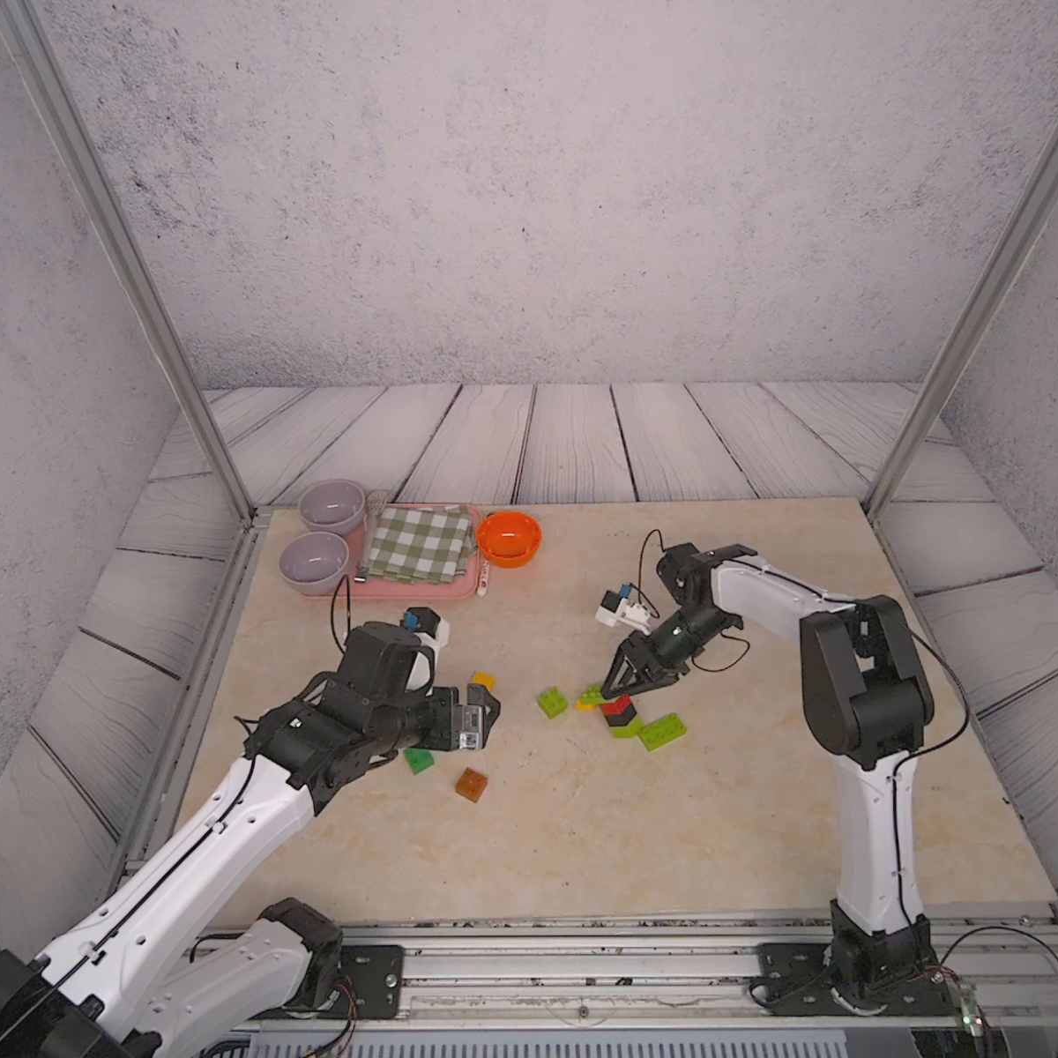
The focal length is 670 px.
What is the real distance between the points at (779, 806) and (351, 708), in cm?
60.7
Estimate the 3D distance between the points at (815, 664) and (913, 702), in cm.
9.3
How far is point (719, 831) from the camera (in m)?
0.861
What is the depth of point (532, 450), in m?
1.180
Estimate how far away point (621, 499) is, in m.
1.268
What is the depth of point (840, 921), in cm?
67.4
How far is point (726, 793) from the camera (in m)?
0.889
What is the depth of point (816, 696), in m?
0.599
